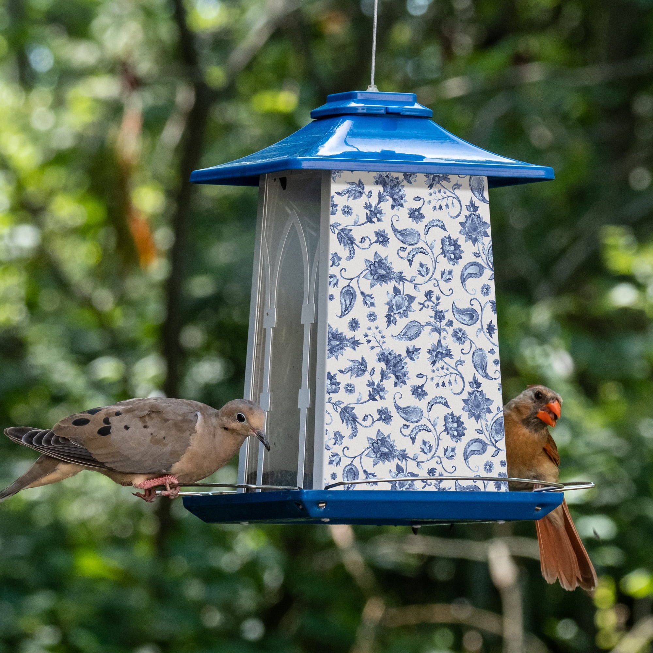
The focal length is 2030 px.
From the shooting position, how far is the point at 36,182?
65.8ft

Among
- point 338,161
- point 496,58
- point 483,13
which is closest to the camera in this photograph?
point 338,161

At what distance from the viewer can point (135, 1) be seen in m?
18.8

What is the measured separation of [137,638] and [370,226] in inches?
363

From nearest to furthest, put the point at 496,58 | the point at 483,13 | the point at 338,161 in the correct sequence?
the point at 338,161
the point at 496,58
the point at 483,13

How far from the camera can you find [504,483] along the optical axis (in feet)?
23.3

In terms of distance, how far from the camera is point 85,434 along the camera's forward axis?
741cm

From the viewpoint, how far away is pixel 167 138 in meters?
18.6

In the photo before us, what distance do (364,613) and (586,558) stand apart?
9.66 metres

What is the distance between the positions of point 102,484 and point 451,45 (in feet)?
17.9

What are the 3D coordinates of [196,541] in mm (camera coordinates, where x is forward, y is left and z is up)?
(16578, 1063, -1760)

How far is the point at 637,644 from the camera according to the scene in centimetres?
1675

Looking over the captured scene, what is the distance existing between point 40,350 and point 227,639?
3.22 meters

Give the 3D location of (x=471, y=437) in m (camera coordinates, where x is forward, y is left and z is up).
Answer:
(6.98, -0.50, -0.38)

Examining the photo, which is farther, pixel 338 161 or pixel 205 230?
pixel 205 230

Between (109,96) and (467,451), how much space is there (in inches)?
462

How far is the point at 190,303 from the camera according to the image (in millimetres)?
17672

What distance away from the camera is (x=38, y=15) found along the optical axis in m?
20.4

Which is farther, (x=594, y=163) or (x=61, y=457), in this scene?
(x=594, y=163)

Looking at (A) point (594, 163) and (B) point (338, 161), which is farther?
(A) point (594, 163)

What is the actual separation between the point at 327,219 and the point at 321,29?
1268 centimetres

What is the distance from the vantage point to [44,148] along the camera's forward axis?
19.7m

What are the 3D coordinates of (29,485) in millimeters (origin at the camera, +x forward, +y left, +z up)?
(7871, 1153, -615)
